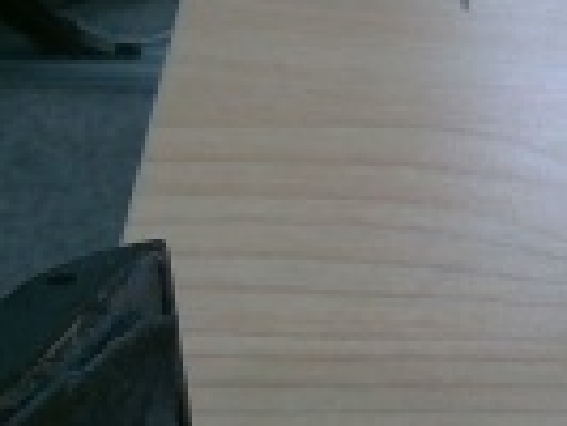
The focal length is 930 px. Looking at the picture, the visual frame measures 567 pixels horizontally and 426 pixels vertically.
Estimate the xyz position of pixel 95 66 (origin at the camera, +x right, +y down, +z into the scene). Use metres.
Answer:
(-0.239, -0.196, 1.366)

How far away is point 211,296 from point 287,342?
17 millimetres

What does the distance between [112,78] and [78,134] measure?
12.1 cm

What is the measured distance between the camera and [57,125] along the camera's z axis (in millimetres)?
1275

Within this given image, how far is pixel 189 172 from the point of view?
0.628 ft

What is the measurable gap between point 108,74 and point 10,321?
129.8 centimetres

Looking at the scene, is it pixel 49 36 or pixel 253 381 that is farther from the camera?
pixel 49 36

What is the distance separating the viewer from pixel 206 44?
0.226 meters

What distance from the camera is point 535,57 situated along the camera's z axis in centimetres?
22.3

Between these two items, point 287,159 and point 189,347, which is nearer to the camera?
point 189,347

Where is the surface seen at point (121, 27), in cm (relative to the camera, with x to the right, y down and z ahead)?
(-20.9, -25.2, 138.3)

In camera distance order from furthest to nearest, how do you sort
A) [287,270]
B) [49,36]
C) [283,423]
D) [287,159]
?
1. [49,36]
2. [287,159]
3. [287,270]
4. [283,423]

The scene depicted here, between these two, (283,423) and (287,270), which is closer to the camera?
(283,423)

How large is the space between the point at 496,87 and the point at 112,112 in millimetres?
1117

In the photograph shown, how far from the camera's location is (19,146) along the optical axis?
1244 mm

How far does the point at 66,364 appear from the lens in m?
0.078

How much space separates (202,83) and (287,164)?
0.033 metres

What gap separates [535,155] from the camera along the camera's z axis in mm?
194

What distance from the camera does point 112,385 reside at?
83 mm

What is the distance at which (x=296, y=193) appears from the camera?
18.6 cm

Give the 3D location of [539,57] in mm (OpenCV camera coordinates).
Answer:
(62, -39, 223)

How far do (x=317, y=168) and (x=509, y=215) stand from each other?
4.0 cm

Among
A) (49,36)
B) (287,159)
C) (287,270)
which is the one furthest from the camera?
(49,36)
